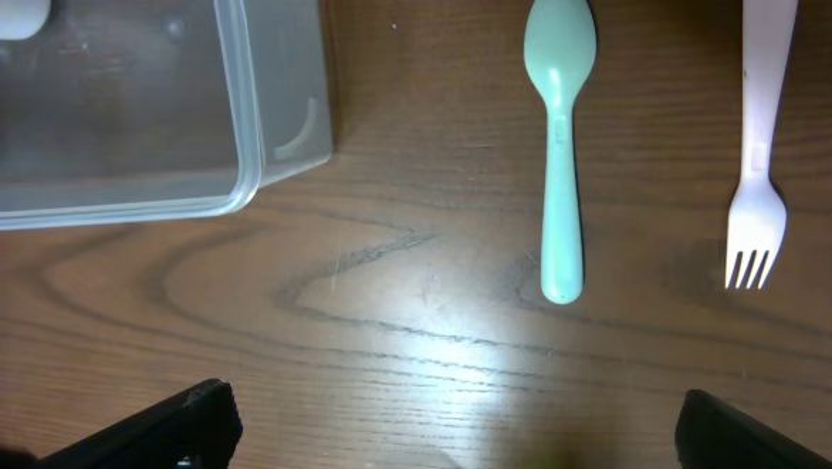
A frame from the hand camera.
Right now, the container seen at <165, 114> is 268 mm from the gripper tips.
Right now, the teal spoon seen at <560, 40> is 186 mm from the gripper tips.
Right now, the fork seen at <758, 208> is 203 mm from the gripper tips.
